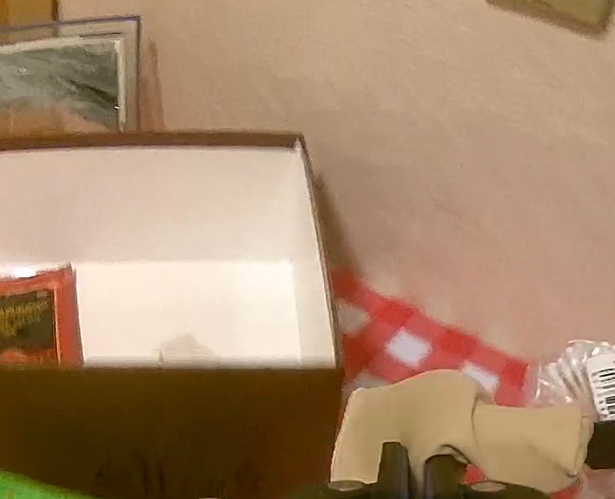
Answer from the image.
foreground pick, the surface at (60, 38) vs the surface at (507, 254): surface at (507, 254)
the surface at (454, 172) or the surface at (383, 284) farther away: surface at (383, 284)
depth offset the surface at (521, 346) relative to the surface at (264, 489) (mm): 133
the surface at (35, 67) distance from viewpoint (mm): 532
Distance (the surface at (521, 346), the surface at (454, 172)) (mm): 140
